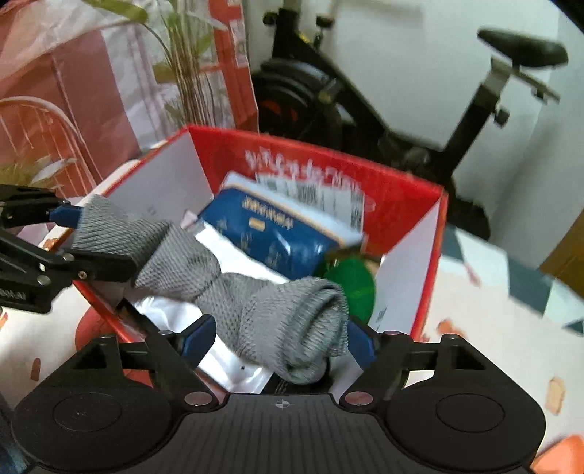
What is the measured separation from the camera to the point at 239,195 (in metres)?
0.273

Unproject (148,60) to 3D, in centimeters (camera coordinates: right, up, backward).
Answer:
(-27.6, 41.2, -41.5)

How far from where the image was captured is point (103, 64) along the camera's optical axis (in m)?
0.338

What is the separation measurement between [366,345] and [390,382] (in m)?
0.037

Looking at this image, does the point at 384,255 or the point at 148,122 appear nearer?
the point at 384,255

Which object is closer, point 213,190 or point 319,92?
point 213,190

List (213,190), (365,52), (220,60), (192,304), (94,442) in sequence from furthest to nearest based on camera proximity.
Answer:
1. (365,52)
2. (220,60)
3. (213,190)
4. (192,304)
5. (94,442)

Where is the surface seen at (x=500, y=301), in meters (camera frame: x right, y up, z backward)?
(0.287, -0.059, -0.264)

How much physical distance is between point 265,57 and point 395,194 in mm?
763

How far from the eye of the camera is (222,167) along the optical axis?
1.078 ft

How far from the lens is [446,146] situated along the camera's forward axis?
2.016ft

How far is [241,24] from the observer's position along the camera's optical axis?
0.532m

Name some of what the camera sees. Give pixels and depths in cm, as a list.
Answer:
- black exercise bike [359, 107]: 68.9 cm

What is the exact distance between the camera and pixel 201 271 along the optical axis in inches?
8.07

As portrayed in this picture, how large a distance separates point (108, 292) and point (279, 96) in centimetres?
81.3

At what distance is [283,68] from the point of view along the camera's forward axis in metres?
0.691

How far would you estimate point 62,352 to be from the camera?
262 millimetres

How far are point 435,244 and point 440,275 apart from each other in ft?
0.519
